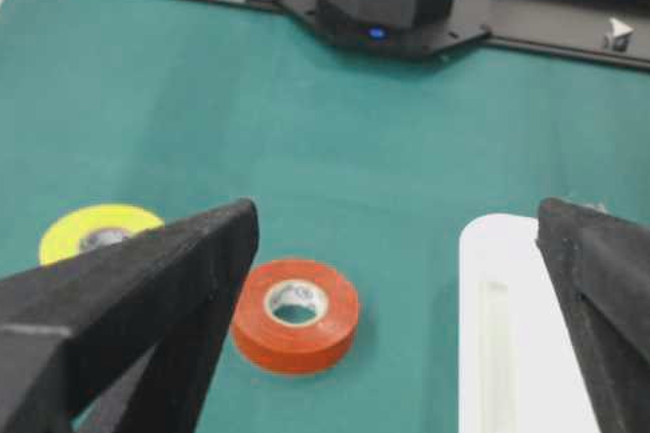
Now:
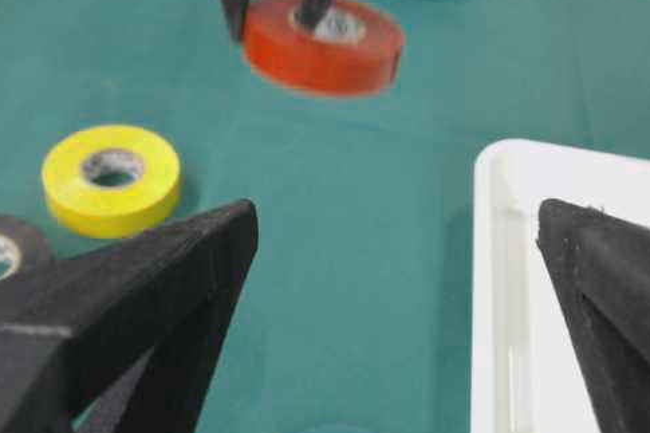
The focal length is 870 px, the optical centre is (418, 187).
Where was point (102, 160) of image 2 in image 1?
[98, 238]
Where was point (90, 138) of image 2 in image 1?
[87, 217]
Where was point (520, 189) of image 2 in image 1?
[504, 263]
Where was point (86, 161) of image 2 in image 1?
[82, 239]
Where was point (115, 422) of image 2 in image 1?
on the gripper
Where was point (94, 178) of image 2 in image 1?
hidden
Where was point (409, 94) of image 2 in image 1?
[396, 172]
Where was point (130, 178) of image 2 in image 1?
hidden
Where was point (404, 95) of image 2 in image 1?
[391, 174]
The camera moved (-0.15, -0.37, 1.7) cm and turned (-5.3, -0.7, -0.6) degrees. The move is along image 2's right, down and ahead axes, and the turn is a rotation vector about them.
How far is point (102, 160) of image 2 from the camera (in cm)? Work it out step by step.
Same point in image 1: (98, 238)
Lens distortion: small
Without the rotation = (98, 238) rotated by (5.3, 0.7, 0.6) degrees = (110, 154)
Disparity in x = 110 - 102 = 8 px, too small to triangulate
Estimated depth: about 49.0 cm
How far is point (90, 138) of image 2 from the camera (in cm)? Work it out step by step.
Same point in image 1: (87, 217)
Lens distortion: small
Without the rotation = (87, 217) rotated by (5.3, 0.7, 0.6) degrees = (99, 133)
Disparity in x = 99 - 90 = 9 px, too small to triangulate
Estimated depth: about 49.2 cm
